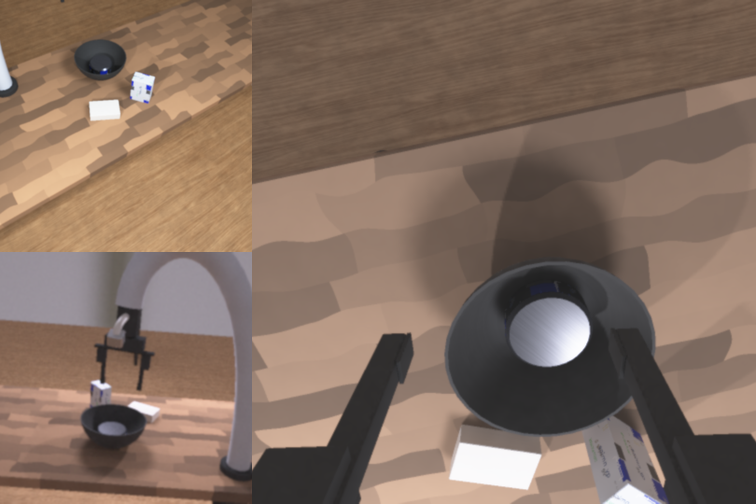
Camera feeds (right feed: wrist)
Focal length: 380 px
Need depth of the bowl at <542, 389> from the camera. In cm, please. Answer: Looks like 40.3 centimetres.
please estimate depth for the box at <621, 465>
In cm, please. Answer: Estimated at 38.4 centimetres.
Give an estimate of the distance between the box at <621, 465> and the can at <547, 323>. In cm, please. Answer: About 17.2 centimetres.
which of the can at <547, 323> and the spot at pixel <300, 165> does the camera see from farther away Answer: Looks like the spot at pixel <300, 165>.
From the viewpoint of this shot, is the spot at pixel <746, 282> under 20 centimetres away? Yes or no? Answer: No.
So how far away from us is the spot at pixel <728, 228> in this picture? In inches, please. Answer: Approximately 14.6 inches.
